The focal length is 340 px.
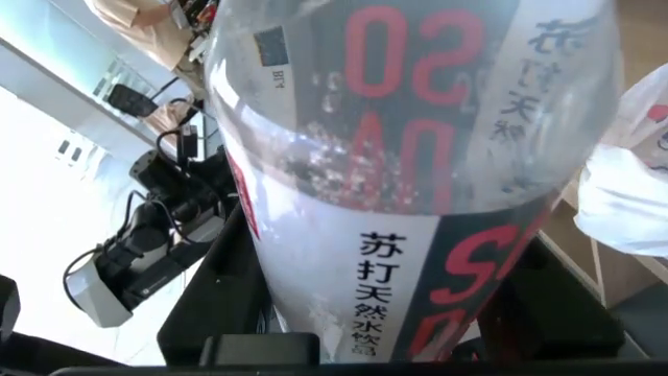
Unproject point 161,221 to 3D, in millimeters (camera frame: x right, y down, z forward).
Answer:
(-269, 55, 530)

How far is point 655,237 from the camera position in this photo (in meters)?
0.345

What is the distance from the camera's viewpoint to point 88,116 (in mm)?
2184

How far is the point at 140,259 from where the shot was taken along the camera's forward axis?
56.0 centimetres

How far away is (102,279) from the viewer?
0.556 meters

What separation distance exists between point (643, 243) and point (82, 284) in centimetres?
76.7

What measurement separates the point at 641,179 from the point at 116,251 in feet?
2.356

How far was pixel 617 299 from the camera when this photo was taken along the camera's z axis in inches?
33.52

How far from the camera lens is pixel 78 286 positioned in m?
0.548

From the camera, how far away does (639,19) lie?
58.0 cm

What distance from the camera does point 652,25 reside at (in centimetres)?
55.8

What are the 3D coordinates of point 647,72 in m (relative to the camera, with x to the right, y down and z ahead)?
(0.485, -0.176, 0.516)

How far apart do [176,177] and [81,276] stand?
0.237 metres

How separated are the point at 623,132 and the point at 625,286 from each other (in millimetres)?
574

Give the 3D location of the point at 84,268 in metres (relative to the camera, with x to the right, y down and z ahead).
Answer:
(-0.407, 0.134, 0.550)

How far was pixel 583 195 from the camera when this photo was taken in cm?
40.2
